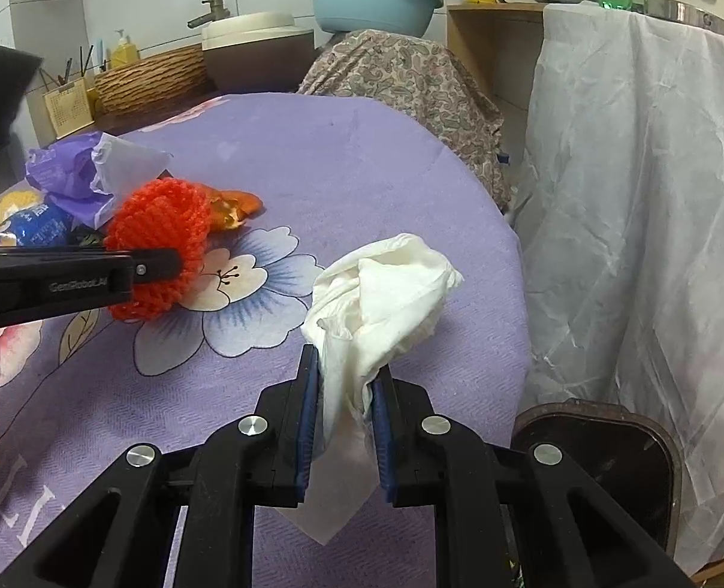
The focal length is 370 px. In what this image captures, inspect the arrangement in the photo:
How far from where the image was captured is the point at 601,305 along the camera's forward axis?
0.488m

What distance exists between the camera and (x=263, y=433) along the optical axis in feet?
0.249

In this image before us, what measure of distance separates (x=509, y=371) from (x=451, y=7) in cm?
119.7

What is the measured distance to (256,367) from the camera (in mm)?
171

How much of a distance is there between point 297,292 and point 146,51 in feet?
4.133

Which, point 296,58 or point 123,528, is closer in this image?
point 123,528

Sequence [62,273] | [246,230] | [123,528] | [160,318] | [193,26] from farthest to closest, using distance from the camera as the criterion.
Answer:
[193,26] > [246,230] > [160,318] > [62,273] > [123,528]

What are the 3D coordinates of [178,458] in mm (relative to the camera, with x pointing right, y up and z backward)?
(-39, -37, -67)

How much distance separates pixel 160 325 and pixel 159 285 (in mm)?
27

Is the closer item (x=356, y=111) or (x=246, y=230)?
(x=246, y=230)

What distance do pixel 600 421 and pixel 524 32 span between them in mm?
1057

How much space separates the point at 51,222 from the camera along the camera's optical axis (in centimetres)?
21.9

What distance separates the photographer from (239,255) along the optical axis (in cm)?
23.7

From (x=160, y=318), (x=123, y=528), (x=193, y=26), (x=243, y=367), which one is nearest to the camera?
(x=123, y=528)

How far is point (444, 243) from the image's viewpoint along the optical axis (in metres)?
0.237

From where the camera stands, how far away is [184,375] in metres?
0.166

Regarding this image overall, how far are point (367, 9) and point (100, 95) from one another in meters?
0.694

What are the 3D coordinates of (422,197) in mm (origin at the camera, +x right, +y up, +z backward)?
(47, 74, -278)

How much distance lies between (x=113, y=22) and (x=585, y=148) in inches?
55.91

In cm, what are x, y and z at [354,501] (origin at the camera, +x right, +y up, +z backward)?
(-0.2, -7.2, -11.4)

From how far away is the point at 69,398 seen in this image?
0.148 metres

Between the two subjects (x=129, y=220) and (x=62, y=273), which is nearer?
(x=62, y=273)

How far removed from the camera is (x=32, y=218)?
207mm
